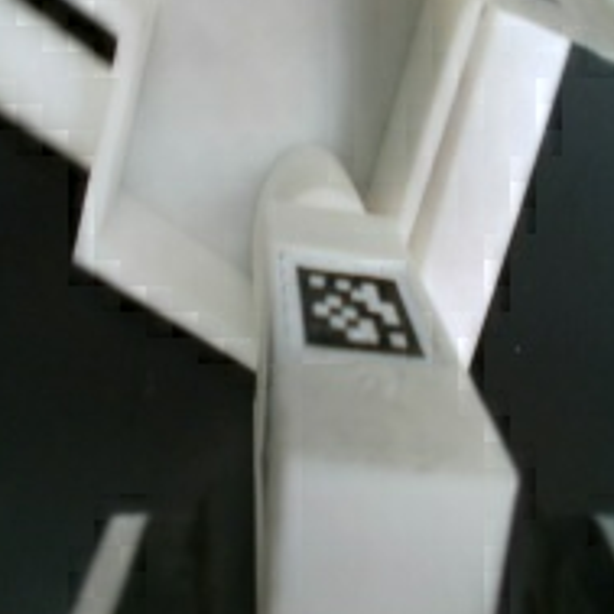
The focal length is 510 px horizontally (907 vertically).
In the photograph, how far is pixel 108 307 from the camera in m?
0.150

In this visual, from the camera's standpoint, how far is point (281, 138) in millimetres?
144

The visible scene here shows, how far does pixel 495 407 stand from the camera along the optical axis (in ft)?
0.583

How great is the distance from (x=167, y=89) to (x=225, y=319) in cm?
3.9

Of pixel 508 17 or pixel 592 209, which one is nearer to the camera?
pixel 508 17

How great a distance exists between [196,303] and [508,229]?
0.261ft

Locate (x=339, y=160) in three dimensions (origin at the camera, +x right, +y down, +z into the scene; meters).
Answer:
(0.009, -0.024, 0.147)

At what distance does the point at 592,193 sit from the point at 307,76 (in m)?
0.097

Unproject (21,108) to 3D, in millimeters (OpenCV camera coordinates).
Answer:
(-65, -25, 119)

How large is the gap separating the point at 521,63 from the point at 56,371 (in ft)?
0.441

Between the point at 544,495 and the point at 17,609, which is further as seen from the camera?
the point at 544,495

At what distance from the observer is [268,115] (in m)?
0.142

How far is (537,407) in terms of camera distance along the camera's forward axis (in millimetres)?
180

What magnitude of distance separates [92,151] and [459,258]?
3.55 inches

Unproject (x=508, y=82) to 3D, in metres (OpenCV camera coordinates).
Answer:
(0.048, -0.030, 0.119)

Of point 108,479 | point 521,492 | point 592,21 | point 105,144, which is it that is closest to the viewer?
point 592,21

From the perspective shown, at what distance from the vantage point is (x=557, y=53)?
0.120 metres

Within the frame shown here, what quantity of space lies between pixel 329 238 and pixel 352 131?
57 mm

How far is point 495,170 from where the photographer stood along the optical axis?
0.406 feet

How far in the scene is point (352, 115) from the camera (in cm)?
14.5

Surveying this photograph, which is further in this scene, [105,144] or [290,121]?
[290,121]

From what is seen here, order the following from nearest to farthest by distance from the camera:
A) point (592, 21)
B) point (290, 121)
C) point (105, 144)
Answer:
1. point (592, 21)
2. point (105, 144)
3. point (290, 121)

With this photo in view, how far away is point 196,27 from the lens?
0.134m
